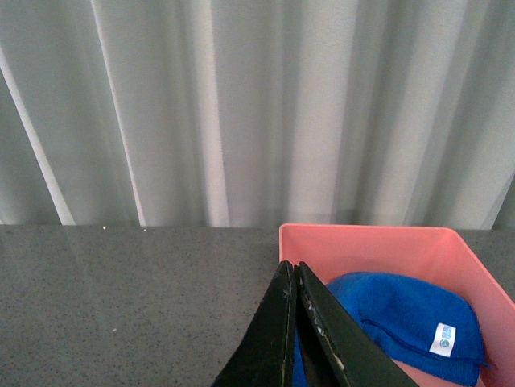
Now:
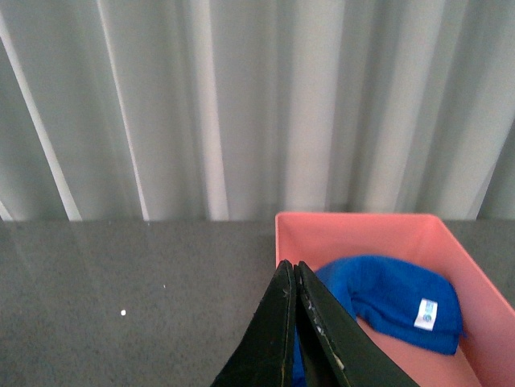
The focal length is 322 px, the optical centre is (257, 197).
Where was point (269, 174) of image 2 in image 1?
[273, 179]
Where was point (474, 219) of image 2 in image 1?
[489, 230]
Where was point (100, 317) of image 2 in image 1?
[89, 334]
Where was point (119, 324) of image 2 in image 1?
[109, 343]
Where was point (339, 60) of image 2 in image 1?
[351, 59]
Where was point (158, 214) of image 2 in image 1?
[154, 220]
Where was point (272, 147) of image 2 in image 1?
[276, 151]
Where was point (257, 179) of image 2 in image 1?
[260, 184]
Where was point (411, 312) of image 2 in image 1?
[427, 337]
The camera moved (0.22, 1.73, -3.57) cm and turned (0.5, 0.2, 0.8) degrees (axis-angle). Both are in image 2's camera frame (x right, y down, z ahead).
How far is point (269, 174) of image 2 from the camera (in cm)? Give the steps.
Same point in image 1: (273, 179)
Lens distortion: small
Corrected for the turn = (273, 179) rotated by (-0.5, -0.2, -0.8) degrees = (272, 182)
Disparity in y = 182 - 174 = 8 px, too small to triangulate
Depth ≈ 65.3 cm
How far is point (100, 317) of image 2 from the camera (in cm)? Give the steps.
Same point in image 1: (89, 334)
Lens distortion: small
Corrected for the turn = (89, 334) rotated by (-0.5, -0.2, -0.8) degrees = (89, 340)
Disparity in y = 340 - 317 = 23 px
Pixels from centre = 340 - 197 = 143 px
Depth = (focal length × move down - pixels from centre × move ahead) / disparity = (322 × 1.73 - 143 × (-3.57)) / 23 = (557.06 - (-510.51)) / 23 = 1067.57 / 23 = 46.4 cm
